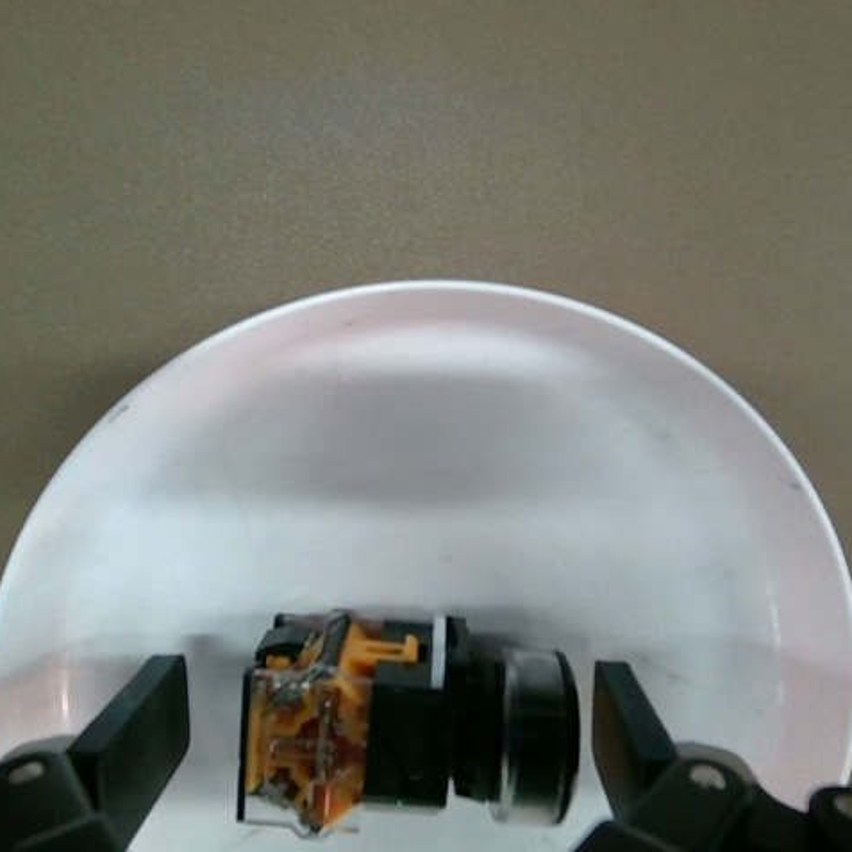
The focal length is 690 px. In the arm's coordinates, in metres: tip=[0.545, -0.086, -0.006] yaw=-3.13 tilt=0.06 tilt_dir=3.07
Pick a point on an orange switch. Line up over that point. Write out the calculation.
Orange switch: at (402, 736)
Where the gripper would land: (396, 678)
Gap right in the picture ≈ 0.001 m
Gap up in the picture ≈ 0.003 m
Picture right, in the arm's axes = (cos(yaw), sin(yaw)) = (cos(-3.13), sin(-3.13)) = (-1.000, -0.012)
Picture up, in the arm's axes = (-sin(yaw), cos(yaw)) = (0.012, -1.000)
Move = gap right × picture right + gap up × picture up = 0.001 × (-1.000, -0.012) + 0.003 × (0.012, -1.000) = (-0.001, -0.003) m
Goal = tip + move = (0.545, -0.086) + (-0.001, -0.003) = (0.544, -0.089) m
Length of the move = √((-0.001)² + (-0.003)²) = 0.003 m
Lined up to begin with (within 0.02 m)? 0.003 < 0.02, so yes
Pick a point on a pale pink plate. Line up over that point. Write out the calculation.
Pale pink plate: at (438, 459)
Where the gripper would land: (396, 678)
Gap right in the picture ≈ 0.011 m
Gap up in the picture ≈ 0.054 m
Picture right, in the arm's axes = (cos(yaw), sin(yaw)) = (cos(-3.13), sin(-3.13)) = (-1.000, -0.012)
Picture up, in the arm's axes = (-sin(yaw), cos(yaw)) = (0.012, -1.000)
Move = gap right × picture right + gap up × picture up = 0.011 × (-1.000, -0.012) + 0.054 × (0.012, -1.000) = (-0.010, -0.054) m
Goal = tip + move = (0.545, -0.086) + (-0.010, -0.054) = (0.535, -0.140) m
Length of the move = √((-0.010)² + (-0.054)²) = 0.055 m
Lined up to begin with (within 0.02 m)? 0.055 ≥ 0.02, so no
